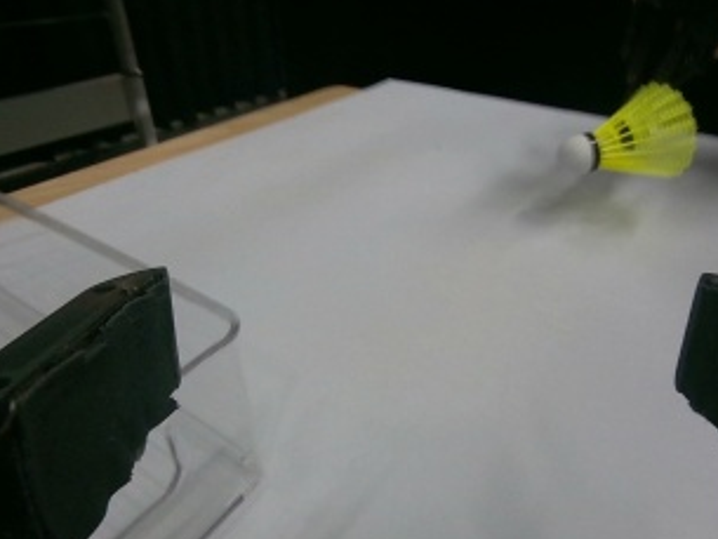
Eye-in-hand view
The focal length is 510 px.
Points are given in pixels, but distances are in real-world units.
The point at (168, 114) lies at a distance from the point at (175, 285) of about 177 centimetres.
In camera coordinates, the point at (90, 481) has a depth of 7 centimetres.
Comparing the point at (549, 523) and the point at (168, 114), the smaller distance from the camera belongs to the point at (549, 523).
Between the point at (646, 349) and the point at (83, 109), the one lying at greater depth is the point at (83, 109).
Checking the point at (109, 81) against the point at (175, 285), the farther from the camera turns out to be the point at (109, 81).
